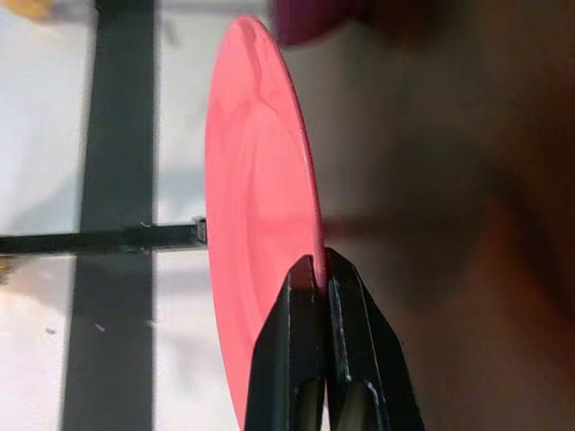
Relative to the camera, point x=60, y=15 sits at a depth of 38in.
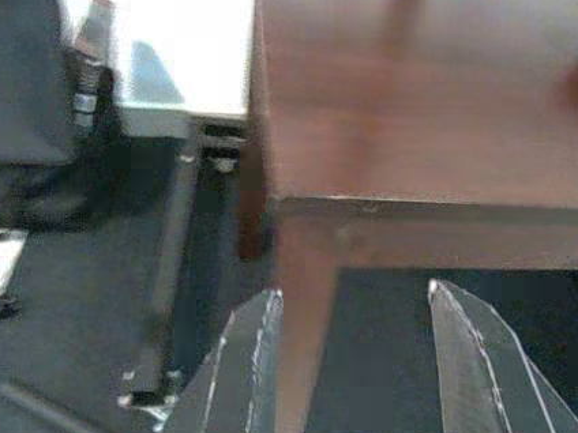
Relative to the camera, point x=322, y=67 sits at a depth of 17in.
